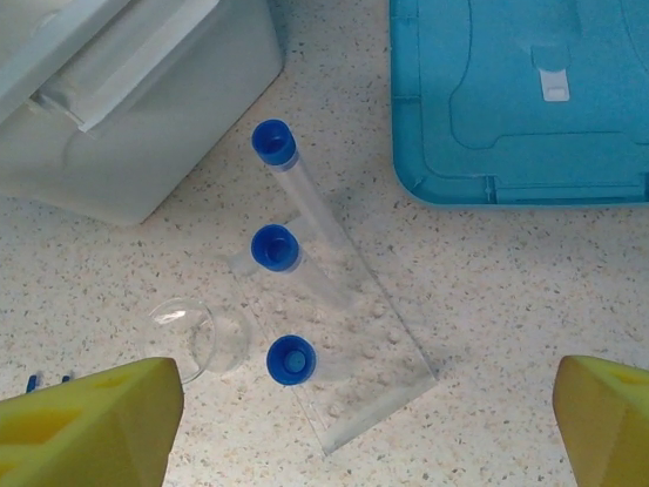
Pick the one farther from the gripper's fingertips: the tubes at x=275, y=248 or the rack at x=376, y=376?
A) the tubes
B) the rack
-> B
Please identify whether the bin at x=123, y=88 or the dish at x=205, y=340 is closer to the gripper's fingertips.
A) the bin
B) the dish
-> A
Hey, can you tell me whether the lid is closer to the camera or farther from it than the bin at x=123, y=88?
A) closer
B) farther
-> B
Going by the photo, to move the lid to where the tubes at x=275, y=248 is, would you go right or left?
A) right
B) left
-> B
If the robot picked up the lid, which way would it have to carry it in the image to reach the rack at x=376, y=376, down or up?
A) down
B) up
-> A
